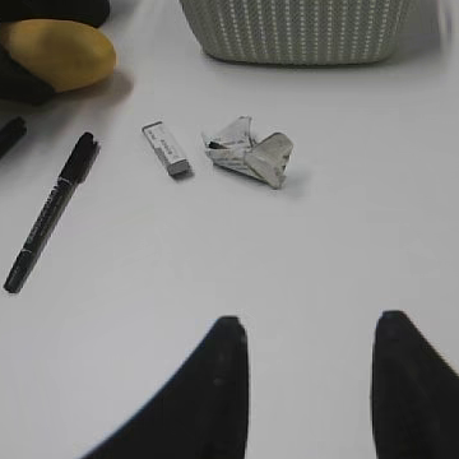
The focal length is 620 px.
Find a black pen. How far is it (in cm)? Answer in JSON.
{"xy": [75, 171], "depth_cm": 45.0}
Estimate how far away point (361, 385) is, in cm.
35.8
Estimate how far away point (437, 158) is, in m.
0.47
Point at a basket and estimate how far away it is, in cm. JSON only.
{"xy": [264, 8], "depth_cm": 48.1}
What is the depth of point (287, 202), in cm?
44.3
